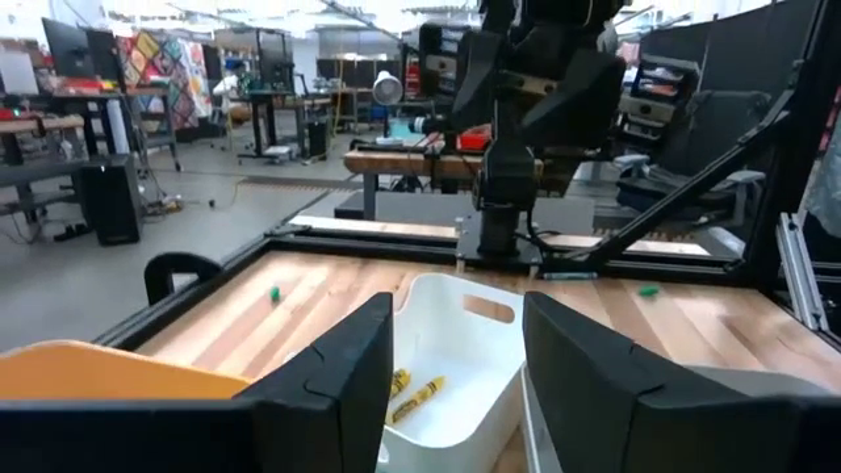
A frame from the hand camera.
Quick one: lateral offset from the jaws to the orange bin at [107, 368]? Spell it out. Left: twenty-three centimetres.
distance from camera to the white bin at [459, 355]? Spell it out. Forty-two centimetres.
Depth reading at the orange bin at [107, 368]? Spell it out. Thirty centimetres.
